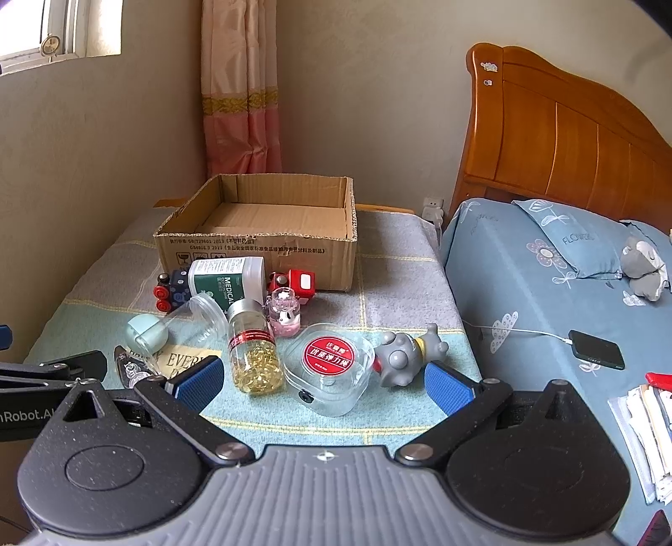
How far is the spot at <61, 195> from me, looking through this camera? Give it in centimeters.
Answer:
37.3 cm.
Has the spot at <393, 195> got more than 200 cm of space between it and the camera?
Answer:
No.
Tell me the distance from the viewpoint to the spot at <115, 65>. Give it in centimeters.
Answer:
40.4 cm.
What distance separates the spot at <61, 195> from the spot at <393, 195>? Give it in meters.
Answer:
1.168 m.
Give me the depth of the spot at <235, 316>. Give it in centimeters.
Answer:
30.3 cm.
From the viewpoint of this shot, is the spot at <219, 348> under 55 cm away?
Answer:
Yes.
